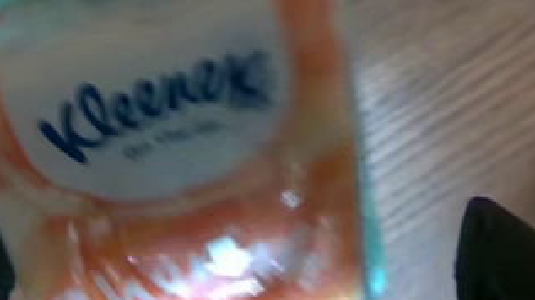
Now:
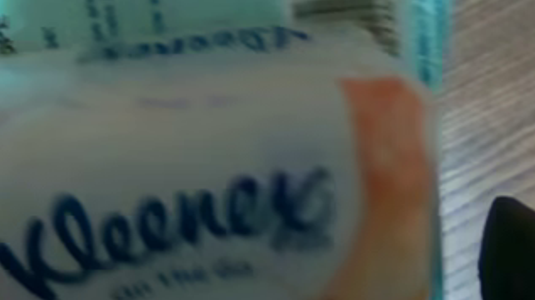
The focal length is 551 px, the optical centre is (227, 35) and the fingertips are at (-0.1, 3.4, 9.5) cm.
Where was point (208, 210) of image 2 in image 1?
[183, 85]
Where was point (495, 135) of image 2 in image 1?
[435, 75]
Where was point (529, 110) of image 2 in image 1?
[462, 50]
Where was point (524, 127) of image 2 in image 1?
[459, 66]
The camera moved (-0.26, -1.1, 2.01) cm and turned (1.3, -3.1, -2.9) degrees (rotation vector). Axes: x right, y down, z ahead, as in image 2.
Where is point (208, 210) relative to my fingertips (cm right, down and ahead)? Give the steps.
Same point in image 1: (183, 85)
Lens distortion: small
With the camera's turn undone = (183, 85) rotated by (-1.3, 3.1, 2.9) degrees = (210, 96)
Shift in y = 96 - 210 = -114 px
Pixels from centre = 96 - 35 = 61 px
Depth = (focal length × move down - pixels from centre × move ahead) / shift = (551 × (-1.1) - 61 × 2.01) / (-114) = (-606.1 - 122.61) / (-114) = -728.71 / (-114) = 6.4 cm
Right of the camera = (x - centre x) × depth / focal length = (208 - 227) × 6.4 / 551 = -0.2 cm
Down from the camera = (y - centre y) × depth / focal length = (210 - 35) × 6.4 / 551 = 2.0 cm
Offset = (right, down, depth) - fingertips = (-0.2, 2.0, 6.4) - (-0.1, 3.4, 9.5) = (-0.1, -1.4, -3.1) cm
Would the fingertips close on that exact spot? no
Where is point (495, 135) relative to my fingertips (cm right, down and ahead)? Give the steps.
Same point in image 1: (435, 75)
Lens distortion: small
With the camera's turn undone = (435, 75) rotated by (-1.3, 3.1, 2.9) degrees = (468, 100)
Shift in y = 100 - 135 = -35 px
Pixels from centre = 100 - 35 = 65 px
Depth = (focal length × move down - pixels from centre × move ahead) / shift = (551 × (-1.1) - 65 × 2.01) / (-35) = (-606.1 - 130.65) / (-35) = -736.75 / (-35) = 21.1 cm
Right of the camera = (x - centre x) × depth / focal length = (495 - 227) × 21.1 / 551 = 10.3 cm
Down from the camera = (y - centre y) × depth / focal length = (135 - 35) × 21.1 / 551 = 3.8 cm
Offset = (right, down, depth) - fingertips = (10.3, 3.8, 21.1) - (-0.1, 3.4, 9.5) = (10.4, 0.4, 11.6) cm
Would the fingertips close on that exact spot? no
